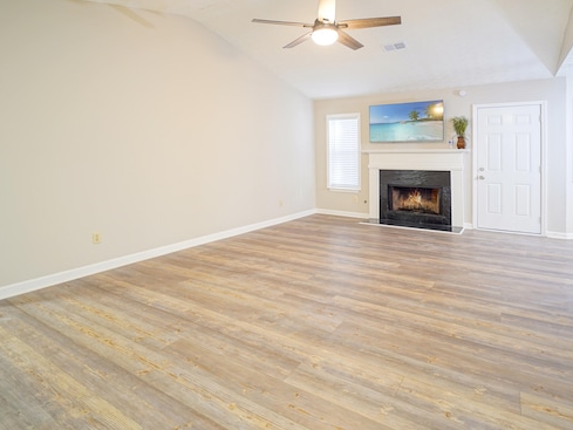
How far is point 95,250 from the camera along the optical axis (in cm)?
429

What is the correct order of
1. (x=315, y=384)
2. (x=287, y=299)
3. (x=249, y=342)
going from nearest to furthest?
(x=315, y=384) < (x=249, y=342) < (x=287, y=299)

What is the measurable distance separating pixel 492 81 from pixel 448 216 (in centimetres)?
234

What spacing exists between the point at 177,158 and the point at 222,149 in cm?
88

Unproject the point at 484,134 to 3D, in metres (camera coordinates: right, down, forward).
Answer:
(3.36, -1.37, 6.13)

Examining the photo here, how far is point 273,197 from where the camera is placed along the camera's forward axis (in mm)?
7005

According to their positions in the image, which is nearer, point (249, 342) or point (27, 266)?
point (249, 342)

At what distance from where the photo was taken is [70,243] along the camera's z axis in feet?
13.3

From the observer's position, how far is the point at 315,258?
15.4 ft

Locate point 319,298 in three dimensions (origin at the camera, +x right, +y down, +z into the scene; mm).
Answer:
(302, 759, 3361)

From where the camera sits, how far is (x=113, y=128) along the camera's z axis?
14.3 ft

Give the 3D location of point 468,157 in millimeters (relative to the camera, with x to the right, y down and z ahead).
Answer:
(3171, -1002, 6329)

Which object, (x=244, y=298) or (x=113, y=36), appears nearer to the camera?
(x=244, y=298)

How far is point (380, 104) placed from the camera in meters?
7.10

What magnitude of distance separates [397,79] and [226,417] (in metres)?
6.05

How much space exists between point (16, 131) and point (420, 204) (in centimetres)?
613

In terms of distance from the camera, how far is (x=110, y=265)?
441 centimetres

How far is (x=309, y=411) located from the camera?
186 cm

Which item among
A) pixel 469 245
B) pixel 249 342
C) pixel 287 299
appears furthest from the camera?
pixel 469 245

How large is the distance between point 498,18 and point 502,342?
3815 mm

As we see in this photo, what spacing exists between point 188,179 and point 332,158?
374 cm

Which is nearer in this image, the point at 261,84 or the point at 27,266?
the point at 27,266

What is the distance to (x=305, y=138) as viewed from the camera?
7.82m
